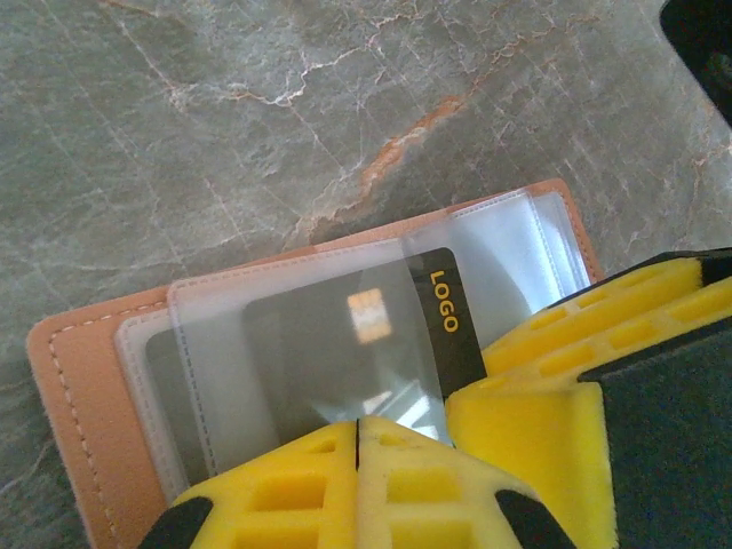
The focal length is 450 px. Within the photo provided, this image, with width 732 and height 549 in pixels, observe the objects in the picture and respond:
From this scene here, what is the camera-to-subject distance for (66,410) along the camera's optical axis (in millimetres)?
76

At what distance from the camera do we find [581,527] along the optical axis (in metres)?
0.072

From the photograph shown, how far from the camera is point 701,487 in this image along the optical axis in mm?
66

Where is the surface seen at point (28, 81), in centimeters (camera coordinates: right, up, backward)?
(-6.5, 3.8, -8.7)

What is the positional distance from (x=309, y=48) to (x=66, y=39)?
2.24 inches

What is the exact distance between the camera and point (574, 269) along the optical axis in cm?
15.0

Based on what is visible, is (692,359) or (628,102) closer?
(692,359)

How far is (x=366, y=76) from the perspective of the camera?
13.0 cm

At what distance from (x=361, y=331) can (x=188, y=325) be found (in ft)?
0.122

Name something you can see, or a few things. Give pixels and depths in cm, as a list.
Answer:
- table (229,137): 10.6 cm
- open holder (68,379): 7.7 cm

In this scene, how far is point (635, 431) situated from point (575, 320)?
0.138ft

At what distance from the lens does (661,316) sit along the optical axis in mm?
83

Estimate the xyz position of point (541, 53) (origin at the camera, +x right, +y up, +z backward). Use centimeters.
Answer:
(7.1, 8.8, -17.6)

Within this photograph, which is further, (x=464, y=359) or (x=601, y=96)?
(x=601, y=96)

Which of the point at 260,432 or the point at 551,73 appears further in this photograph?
the point at 551,73

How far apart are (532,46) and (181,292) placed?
6.40 inches

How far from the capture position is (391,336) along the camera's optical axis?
105 millimetres

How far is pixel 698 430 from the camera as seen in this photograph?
6.6cm
